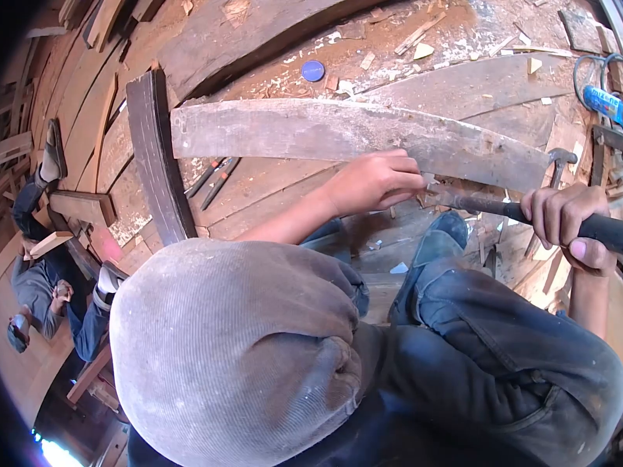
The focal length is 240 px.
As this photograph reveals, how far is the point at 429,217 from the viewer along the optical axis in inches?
18.26

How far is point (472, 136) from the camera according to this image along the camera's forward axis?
0.999ft

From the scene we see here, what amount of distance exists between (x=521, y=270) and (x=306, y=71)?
76.1cm

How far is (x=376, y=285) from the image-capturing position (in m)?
0.515

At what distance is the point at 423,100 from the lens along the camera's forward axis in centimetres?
33.3

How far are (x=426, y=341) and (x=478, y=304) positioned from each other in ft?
0.303

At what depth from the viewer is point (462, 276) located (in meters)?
0.316

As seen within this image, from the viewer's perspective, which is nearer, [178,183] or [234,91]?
[234,91]

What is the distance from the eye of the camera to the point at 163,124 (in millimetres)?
421

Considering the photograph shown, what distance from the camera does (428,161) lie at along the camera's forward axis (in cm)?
34.4

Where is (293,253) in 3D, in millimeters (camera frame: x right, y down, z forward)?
(-13, 14, 169)

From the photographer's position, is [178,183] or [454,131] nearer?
[454,131]

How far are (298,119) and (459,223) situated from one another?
373 millimetres

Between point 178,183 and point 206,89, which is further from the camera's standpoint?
point 178,183

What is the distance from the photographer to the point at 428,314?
366 mm

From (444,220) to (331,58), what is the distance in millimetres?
382

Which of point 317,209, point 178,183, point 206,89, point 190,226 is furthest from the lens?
point 190,226

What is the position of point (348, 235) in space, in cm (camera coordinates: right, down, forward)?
(8.1, 0.5, 51.6)

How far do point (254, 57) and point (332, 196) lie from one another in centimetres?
26.7

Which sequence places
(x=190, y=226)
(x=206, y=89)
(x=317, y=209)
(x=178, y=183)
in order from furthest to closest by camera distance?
(x=190, y=226)
(x=178, y=183)
(x=206, y=89)
(x=317, y=209)

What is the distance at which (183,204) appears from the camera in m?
0.519

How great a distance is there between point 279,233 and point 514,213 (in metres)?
0.265

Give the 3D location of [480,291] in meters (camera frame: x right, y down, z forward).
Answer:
(0.227, 0.081, 0.256)
